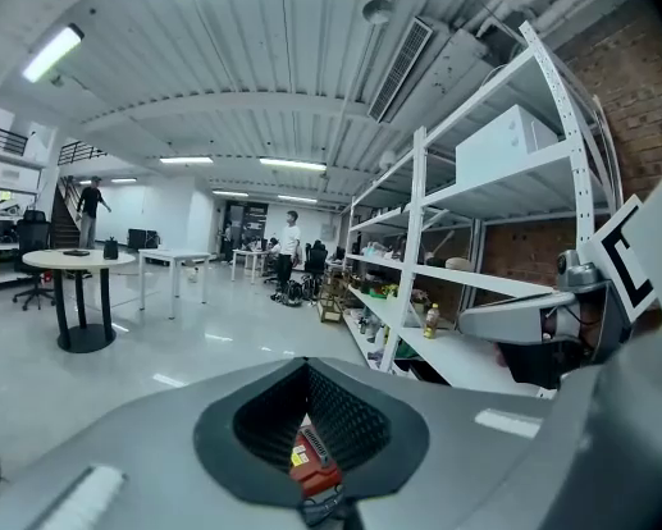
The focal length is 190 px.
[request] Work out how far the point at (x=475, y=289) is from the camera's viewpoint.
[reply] about 128 centimetres
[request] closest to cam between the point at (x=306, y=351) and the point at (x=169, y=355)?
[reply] the point at (x=169, y=355)
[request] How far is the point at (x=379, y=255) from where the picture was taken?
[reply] about 215 centimetres
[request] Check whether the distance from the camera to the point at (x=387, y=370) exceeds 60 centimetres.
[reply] yes
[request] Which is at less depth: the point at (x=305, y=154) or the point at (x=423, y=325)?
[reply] the point at (x=423, y=325)
